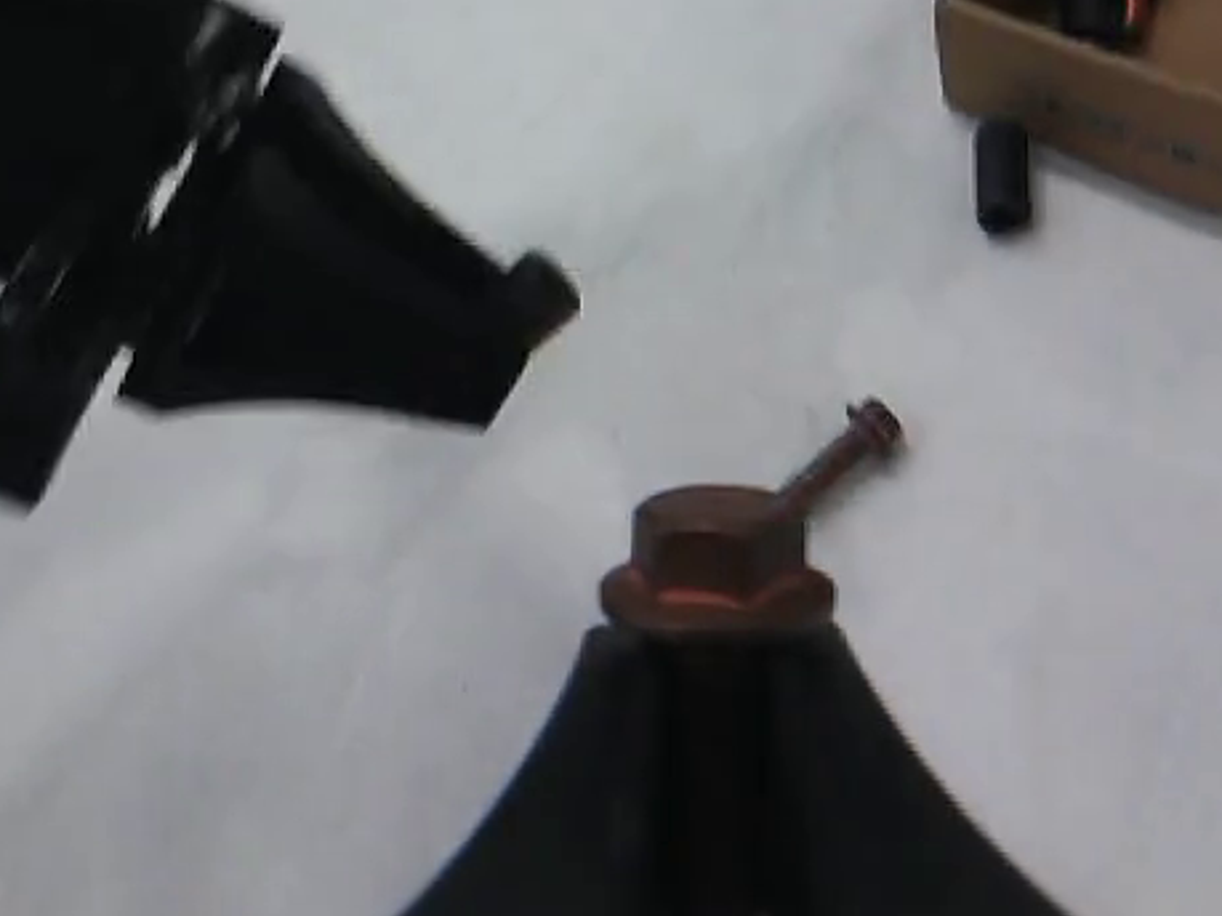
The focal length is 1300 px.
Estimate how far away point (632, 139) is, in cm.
48.4
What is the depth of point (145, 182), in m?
0.247
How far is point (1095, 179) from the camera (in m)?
0.434
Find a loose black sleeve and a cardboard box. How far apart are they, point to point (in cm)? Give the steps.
Loose black sleeve: pixel (999, 171), depth ~ 42.2 cm
Cardboard box: pixel (1170, 161), depth ~ 40.8 cm
Difference in the image plane ~ 5.0 cm
Depth difference = 42.2 - 40.8 = 1.4 cm
Distance = sqrt(difference in the image plane**2 + depth difference**2) = sqrt(5.0**2 + 1.4**2) = 5.2 cm
